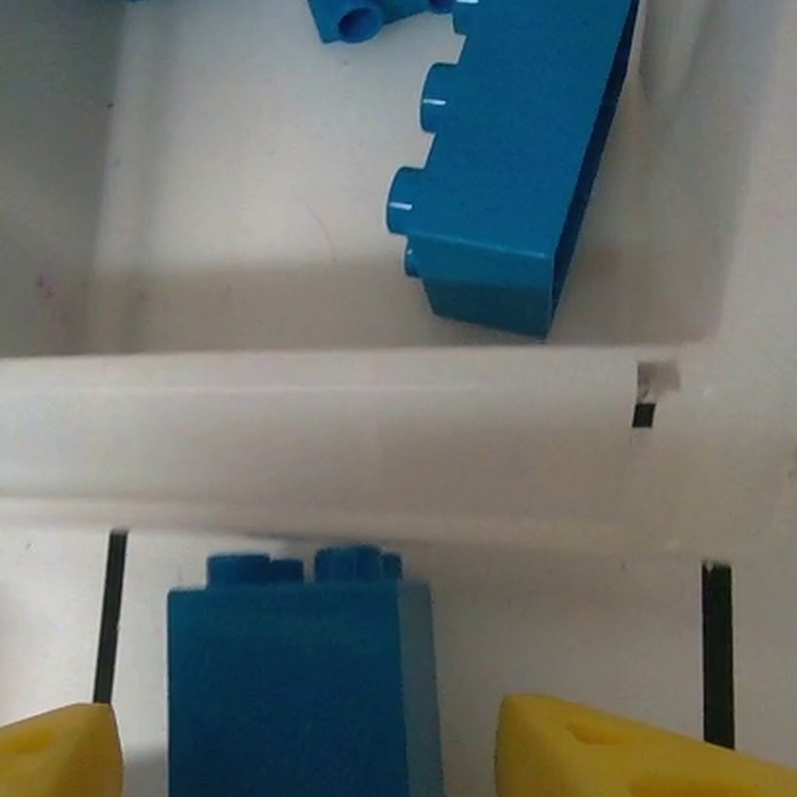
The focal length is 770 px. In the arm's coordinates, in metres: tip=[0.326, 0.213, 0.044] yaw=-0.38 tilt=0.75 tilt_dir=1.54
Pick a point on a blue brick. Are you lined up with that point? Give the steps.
Blue brick: at (296, 764)
Going straight down, the gripper lands at: (308, 741)
Offset right in the image: about -0.002 m
Offset up in the image: about -0.003 m
Image right, in the arm's axes = (cos(yaw), sin(yaw)) = (cos(-0.38), sin(-0.38)) = (0.929, -0.371)
Image up, in the arm's axes = (-sin(yaw), cos(yaw)) = (0.371, 0.929)
Move = offset right * image right + offset up * image up = -0.002 * (0.929, -0.371) + (-0.003) * (0.371, 0.929) = (-0.003, -0.002) m
Goal = tip + move = (0.326, 0.213) + (-0.003, -0.002) = (0.323, 0.211) m
Distance to move = sqrt((-0.003)^2 + (-0.002)^2) = 0.004 m
Lined up (within 0.02 m)? 0.004 < 0.02, so yes
